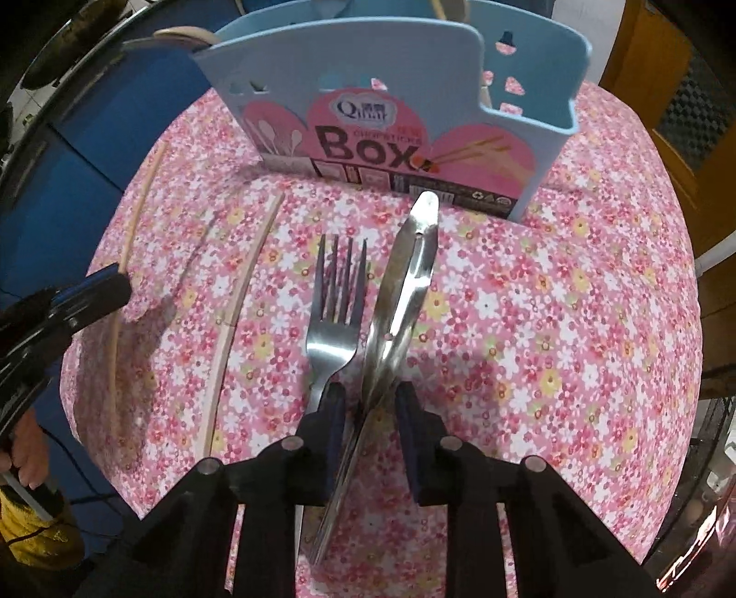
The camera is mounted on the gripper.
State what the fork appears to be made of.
The fork appears to be made of shiny metal.
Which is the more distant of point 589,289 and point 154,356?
point 154,356
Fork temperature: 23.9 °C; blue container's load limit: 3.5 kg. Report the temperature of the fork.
23.9 °C
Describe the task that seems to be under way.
Sorting utensils into a holder
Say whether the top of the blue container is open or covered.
The top of the blue container is open.
